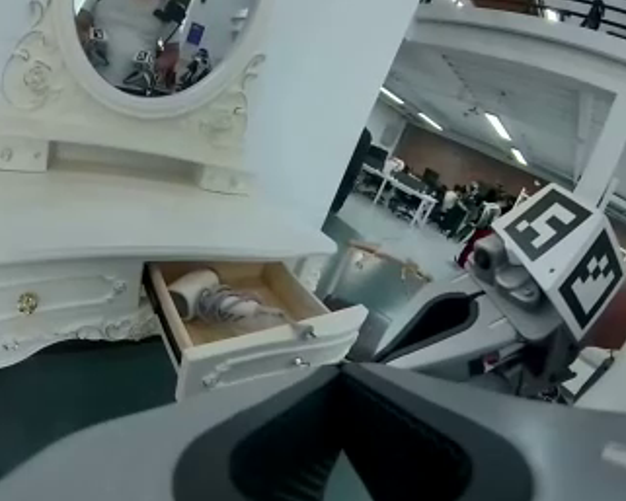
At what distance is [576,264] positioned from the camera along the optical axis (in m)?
0.14

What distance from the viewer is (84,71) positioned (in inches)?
21.15

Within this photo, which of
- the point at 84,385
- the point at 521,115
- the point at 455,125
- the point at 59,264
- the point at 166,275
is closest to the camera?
the point at 59,264

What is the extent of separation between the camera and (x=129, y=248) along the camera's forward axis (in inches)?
18.73

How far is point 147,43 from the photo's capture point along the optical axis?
0.62 meters

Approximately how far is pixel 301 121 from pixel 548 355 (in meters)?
1.06

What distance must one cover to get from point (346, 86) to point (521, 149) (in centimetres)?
526.9

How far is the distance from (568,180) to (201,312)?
6532 mm

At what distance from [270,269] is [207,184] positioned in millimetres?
305

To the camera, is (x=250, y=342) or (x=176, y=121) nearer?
(x=250, y=342)

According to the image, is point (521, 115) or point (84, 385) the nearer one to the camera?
point (84, 385)

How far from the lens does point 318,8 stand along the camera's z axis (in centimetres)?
80.1

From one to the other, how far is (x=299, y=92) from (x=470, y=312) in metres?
0.99

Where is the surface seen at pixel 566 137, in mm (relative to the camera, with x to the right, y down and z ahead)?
(3800, -1654, 3351)

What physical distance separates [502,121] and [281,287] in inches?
203.18

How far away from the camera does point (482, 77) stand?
10.711 ft

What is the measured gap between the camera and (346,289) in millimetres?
1305

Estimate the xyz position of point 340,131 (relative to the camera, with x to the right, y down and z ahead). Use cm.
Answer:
(11.4, -50.9, 119.1)

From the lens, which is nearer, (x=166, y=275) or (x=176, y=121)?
(x=166, y=275)

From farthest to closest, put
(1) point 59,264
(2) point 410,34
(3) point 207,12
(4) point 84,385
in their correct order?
(2) point 410,34, (4) point 84,385, (3) point 207,12, (1) point 59,264

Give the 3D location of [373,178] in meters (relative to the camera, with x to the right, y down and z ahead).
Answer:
(1.266, -1.514, 5.963)

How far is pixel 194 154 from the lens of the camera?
0.76 metres

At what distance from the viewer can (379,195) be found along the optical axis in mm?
5881
